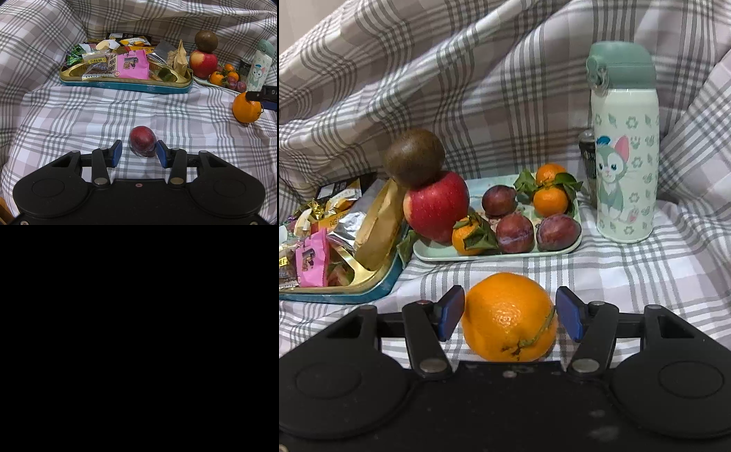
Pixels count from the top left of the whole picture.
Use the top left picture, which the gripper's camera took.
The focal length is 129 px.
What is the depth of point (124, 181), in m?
0.061
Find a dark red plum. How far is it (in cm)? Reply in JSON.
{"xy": [143, 143], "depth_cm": 16.1}
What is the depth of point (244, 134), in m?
0.203
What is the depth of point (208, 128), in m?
0.210
